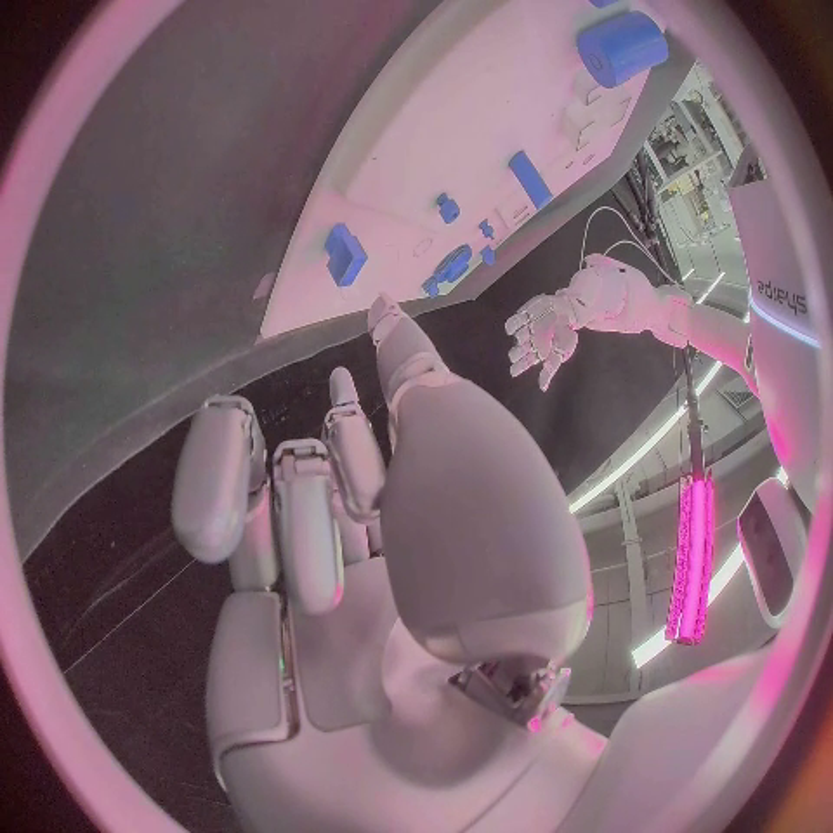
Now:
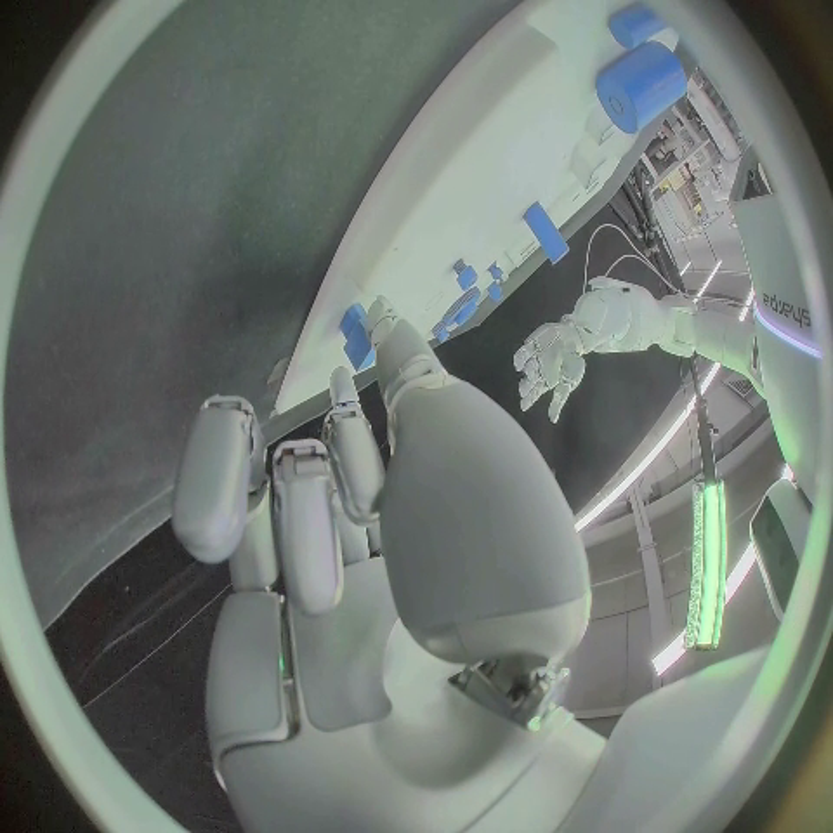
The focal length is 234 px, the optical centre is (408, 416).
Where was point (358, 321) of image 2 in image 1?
[342, 240]
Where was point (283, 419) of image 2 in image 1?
[270, 349]
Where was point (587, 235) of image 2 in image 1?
[586, 215]
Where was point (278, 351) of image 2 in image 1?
[265, 263]
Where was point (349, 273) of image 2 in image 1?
[333, 184]
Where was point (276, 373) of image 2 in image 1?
[262, 291]
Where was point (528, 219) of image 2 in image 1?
[515, 170]
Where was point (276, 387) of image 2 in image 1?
[262, 306]
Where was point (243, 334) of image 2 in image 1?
[233, 234]
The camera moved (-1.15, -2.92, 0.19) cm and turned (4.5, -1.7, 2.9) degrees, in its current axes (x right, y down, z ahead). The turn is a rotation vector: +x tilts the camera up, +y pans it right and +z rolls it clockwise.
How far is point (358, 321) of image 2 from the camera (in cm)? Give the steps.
Match in image 1: (342, 240)
Lens distortion: too large to triangulate
Depth ~ 12.5 cm
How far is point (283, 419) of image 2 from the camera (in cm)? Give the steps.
Match in image 1: (270, 349)
Lens distortion: too large to triangulate
Depth ~ 20.7 cm
